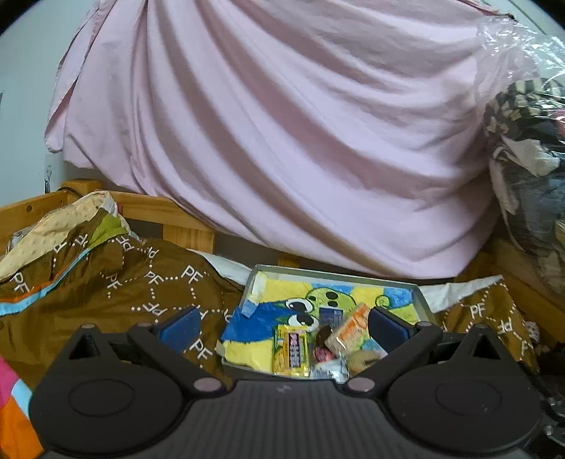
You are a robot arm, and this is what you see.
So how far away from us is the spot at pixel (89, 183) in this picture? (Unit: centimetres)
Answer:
Around 48.0 cm.
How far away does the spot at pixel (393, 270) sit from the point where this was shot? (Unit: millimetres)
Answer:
Around 526 mm.
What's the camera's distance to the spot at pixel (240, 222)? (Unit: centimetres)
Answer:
Around 51.2 cm.
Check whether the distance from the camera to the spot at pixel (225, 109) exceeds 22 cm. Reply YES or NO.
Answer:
YES.
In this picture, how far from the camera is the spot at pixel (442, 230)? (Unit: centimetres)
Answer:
Around 54.8 cm.
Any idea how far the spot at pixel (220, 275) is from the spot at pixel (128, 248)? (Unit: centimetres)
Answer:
Around 18.8 cm.
